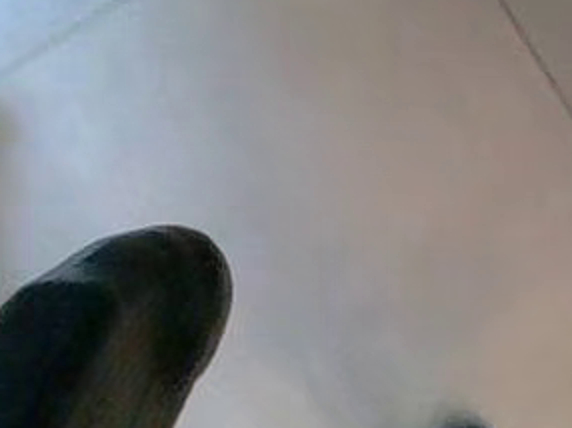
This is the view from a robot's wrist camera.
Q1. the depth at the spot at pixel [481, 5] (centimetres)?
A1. 65.7 centimetres.

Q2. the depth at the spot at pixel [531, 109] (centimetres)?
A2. 64.1 centimetres.

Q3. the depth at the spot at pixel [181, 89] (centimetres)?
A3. 72.0 centimetres.

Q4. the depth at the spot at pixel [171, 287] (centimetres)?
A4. 9.2 centimetres.

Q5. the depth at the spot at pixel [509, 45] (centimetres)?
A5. 64.9 centimetres.

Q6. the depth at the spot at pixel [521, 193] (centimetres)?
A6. 64.0 centimetres.

